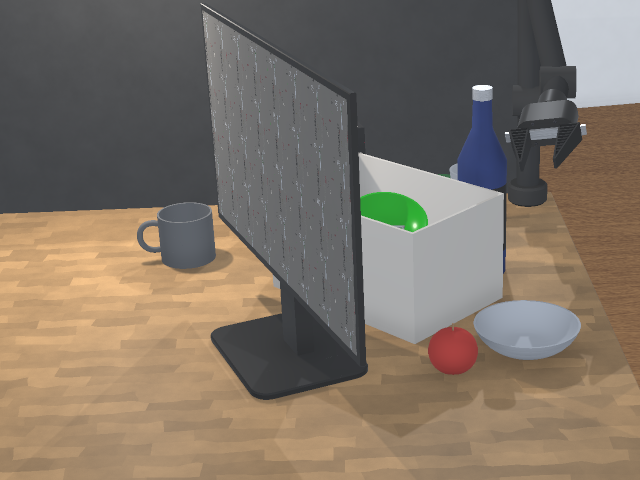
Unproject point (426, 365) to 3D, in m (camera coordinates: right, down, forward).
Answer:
(0.146, 0.173, 1.709)

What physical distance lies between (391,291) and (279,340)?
0.573 ft

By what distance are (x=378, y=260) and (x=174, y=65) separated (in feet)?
2.72

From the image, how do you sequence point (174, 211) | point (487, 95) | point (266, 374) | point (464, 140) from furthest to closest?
point (464, 140)
point (174, 211)
point (487, 95)
point (266, 374)

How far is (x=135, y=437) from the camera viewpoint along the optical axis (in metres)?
1.57

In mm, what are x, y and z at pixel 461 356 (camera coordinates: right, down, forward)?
(188, 154, 1648)

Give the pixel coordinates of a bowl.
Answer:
(527,328)

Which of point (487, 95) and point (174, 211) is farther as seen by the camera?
point (174, 211)

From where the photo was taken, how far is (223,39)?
174.0 cm

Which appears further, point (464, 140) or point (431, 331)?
point (464, 140)

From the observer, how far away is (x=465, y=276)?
1.81m

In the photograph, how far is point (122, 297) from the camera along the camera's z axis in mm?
1958

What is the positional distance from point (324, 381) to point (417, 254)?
0.723 feet

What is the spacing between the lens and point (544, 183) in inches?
88.04

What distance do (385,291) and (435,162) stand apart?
2.485 ft

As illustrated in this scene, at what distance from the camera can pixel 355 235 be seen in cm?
141.1

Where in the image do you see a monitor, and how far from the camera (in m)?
(288, 209), 1.615 m

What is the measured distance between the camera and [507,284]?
193.5 centimetres

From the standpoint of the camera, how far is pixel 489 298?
1869 millimetres
